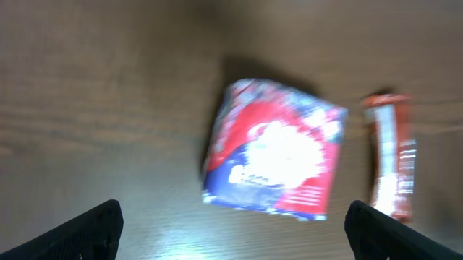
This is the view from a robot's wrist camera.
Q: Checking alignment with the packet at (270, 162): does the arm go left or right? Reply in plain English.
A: Relative to my fingers, the packet at (270, 162) is on my right.
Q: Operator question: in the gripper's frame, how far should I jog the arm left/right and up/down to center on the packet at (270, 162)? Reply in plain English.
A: Aligning the claw with the packet at (270, 162) in the gripper's frame takes 3.5 cm right and 5.0 cm down.
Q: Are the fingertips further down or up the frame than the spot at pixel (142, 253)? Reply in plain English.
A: In the frame, the fingertips appear further up.
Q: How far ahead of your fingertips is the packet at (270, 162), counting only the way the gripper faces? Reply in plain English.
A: To be level with the packet at (270, 162), the gripper must still advance 11.2 cm.
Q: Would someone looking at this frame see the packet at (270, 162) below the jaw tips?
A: No.
